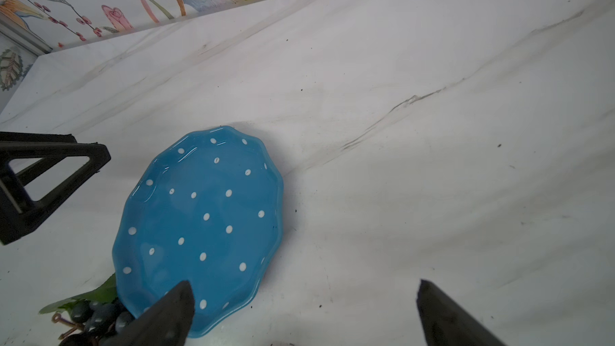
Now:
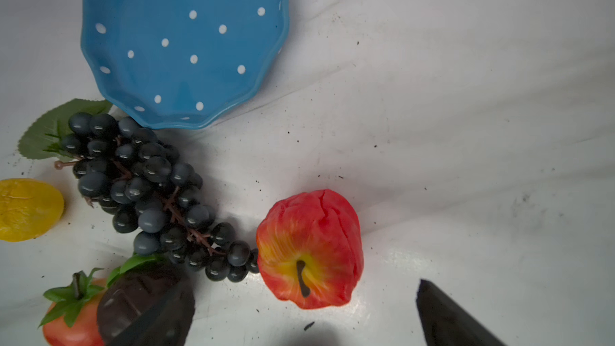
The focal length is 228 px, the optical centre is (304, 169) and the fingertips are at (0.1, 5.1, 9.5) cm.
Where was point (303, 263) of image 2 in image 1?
out of view
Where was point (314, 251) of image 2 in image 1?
out of view
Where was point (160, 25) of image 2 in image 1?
[178, 226]
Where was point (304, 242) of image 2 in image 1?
out of view
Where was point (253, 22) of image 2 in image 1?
[254, 222]
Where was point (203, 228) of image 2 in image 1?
out of view
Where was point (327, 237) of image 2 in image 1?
out of view
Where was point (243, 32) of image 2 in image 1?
[245, 231]
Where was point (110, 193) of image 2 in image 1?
out of view
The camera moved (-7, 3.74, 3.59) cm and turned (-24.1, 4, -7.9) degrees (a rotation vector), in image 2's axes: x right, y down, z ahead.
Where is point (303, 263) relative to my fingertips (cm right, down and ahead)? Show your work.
In image 1: out of view, so can't triangulate
Depth ~ 12.8 cm
Right of the camera ~ 0.0 cm
Down from the camera ~ 5.0 cm
Offset = (right, down, depth) - fingertips = (0.0, 5.0, 12.8) - (0.1, 5.1, 9.5) = (-0.1, -0.1, 3.3) cm
Would closing now pinch that exact spot? no
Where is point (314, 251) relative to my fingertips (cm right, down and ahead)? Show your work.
In image 1: out of view, so can't triangulate
Depth ~ 12.7 cm
Right of the camera ~ 0.5 cm
Down from the camera ~ 4.3 cm
Offset = (right, down, depth) - fingertips = (0.5, 4.3, 12.7) - (0.1, 5.1, 9.5) = (0.4, -0.8, 3.2) cm
Would closing now pinch that exact spot? no
